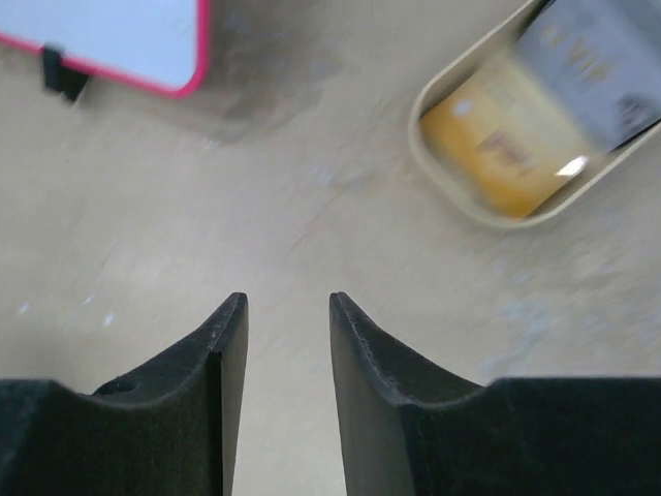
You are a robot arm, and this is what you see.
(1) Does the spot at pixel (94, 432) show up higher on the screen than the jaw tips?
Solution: No.
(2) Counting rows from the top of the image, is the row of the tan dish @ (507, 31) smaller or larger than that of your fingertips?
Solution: Smaller.
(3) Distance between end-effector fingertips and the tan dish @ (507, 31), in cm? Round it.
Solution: 24 cm.
